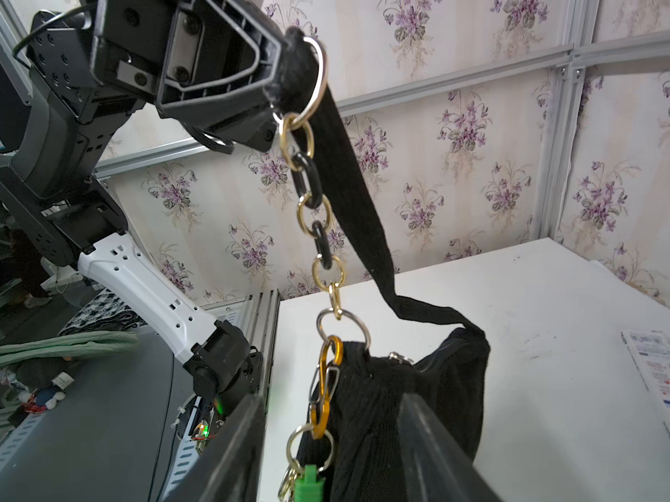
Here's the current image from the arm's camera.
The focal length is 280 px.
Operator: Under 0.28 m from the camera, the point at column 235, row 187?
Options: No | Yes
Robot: No
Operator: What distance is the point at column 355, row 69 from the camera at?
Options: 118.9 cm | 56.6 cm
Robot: 56.6 cm
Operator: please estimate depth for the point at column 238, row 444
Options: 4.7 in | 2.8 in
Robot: 2.8 in
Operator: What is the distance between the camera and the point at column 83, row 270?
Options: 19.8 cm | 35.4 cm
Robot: 35.4 cm
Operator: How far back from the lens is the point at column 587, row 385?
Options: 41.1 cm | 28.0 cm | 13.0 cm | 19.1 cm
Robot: 41.1 cm
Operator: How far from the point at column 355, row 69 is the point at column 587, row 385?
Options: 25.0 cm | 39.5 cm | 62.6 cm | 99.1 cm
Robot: 62.6 cm
